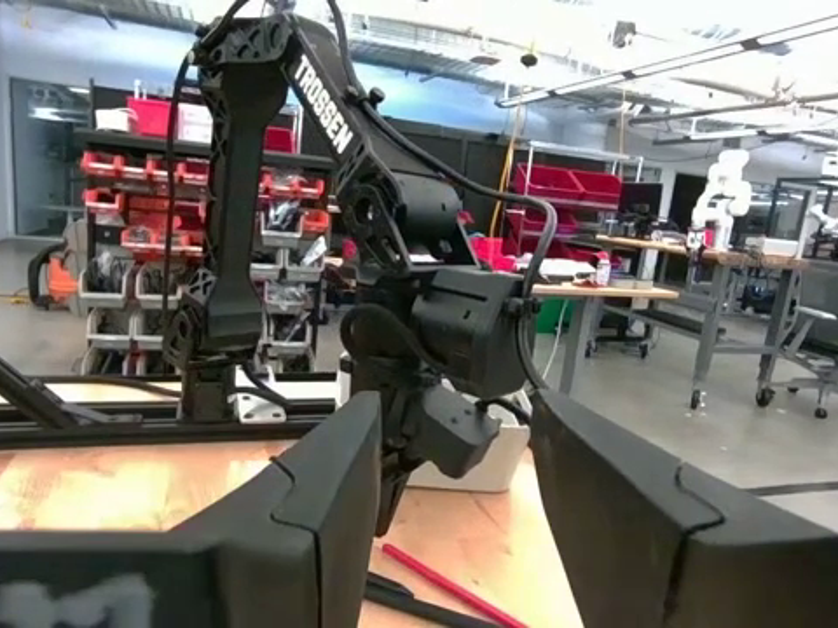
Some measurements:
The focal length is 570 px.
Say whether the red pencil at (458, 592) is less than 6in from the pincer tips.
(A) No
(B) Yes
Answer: A
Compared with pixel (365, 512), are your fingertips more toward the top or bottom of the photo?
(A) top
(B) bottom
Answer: A
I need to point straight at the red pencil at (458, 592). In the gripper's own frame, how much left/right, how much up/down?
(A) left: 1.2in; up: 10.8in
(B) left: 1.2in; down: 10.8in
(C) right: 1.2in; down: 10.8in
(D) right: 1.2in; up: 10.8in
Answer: C
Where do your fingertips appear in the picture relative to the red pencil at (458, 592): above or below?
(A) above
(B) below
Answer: A
